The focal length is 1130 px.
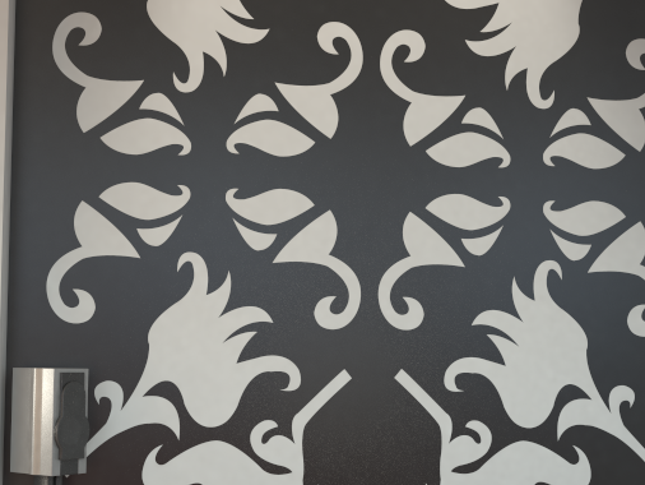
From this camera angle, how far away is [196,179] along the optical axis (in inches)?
149

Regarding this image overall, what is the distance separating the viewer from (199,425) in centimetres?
371

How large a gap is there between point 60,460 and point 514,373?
1.56 m

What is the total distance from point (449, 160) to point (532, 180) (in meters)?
0.30

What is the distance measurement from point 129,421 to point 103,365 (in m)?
0.20

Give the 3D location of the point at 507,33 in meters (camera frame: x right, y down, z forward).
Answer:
(0.65, -0.73, 4.03)

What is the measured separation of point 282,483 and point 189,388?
1.45ft

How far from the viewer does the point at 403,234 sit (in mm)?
3892

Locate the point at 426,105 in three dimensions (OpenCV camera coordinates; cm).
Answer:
(36, -47, 395)

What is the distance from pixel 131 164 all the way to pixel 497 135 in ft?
4.16

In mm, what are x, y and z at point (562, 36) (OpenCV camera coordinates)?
(845, -724, 4065)

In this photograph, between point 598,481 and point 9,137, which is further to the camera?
point 598,481

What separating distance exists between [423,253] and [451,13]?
846mm

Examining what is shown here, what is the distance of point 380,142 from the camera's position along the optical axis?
3.91m

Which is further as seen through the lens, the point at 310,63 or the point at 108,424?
the point at 310,63

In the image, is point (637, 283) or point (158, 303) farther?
point (637, 283)

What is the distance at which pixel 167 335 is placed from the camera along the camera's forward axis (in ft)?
12.2

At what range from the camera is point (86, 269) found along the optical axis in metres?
3.70

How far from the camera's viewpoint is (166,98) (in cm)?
380

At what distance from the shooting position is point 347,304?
12.6 ft

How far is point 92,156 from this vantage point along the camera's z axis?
12.3ft
